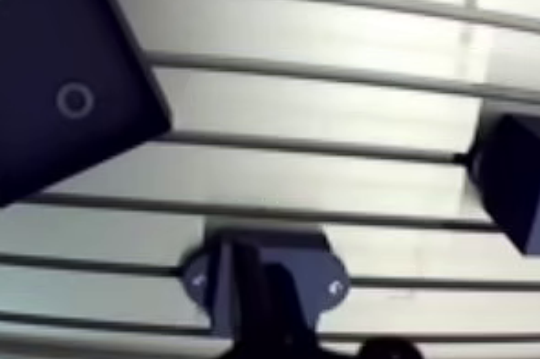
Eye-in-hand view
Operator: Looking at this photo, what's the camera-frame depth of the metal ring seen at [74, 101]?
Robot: 43.7cm
